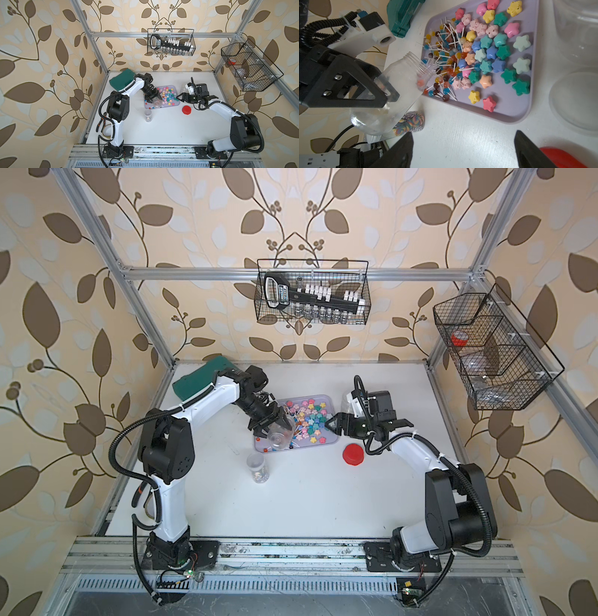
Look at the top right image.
<question>Measure the sideways offset of the lavender tray at (509,111) from the jaws. Measure in meters. Return JSON. Positive means left.</question>
<answer>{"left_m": -0.077}</answer>
<question>Tell me the gap between the fingertips and the candies at (470,59). Measure in meters. Return JSON.</question>
<answer>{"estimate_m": 0.157}</answer>
<question>Advance the TCP 0.1 m along its approach direction: would it remain short of the lavender tray at (509,111)? Return JSON.</question>
<answer>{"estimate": false}</answer>
